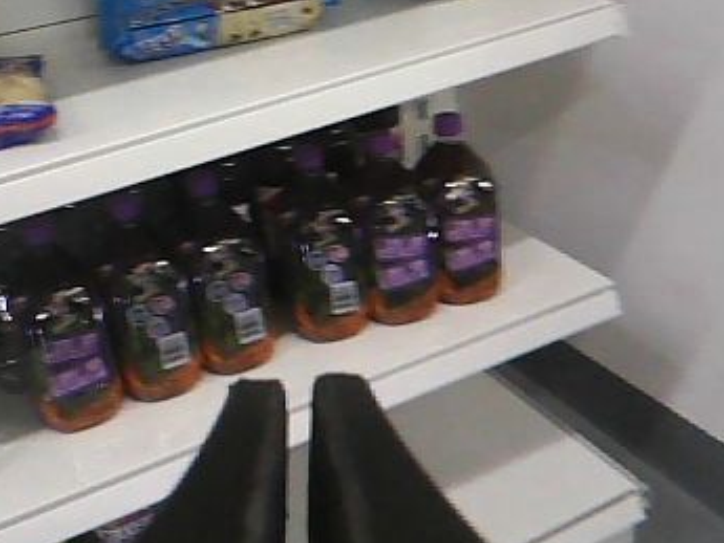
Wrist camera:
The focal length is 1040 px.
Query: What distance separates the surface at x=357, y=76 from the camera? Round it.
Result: approximately 0.89 metres
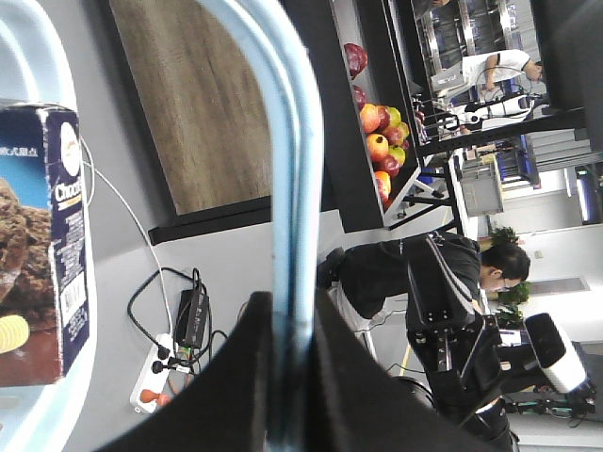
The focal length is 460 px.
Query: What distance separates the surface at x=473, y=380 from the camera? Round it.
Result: approximately 0.39 metres
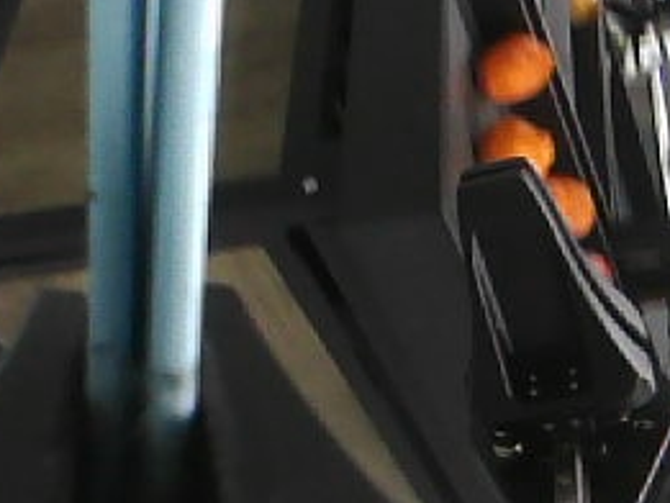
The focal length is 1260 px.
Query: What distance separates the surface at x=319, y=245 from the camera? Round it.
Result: approximately 1.29 metres
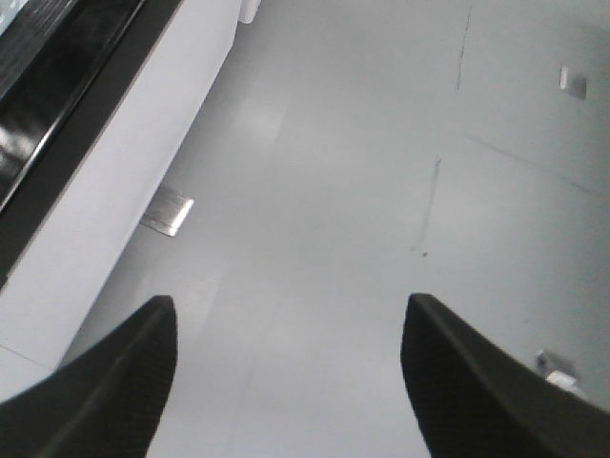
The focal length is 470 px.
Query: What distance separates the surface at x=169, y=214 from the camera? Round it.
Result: approximately 1.19 metres
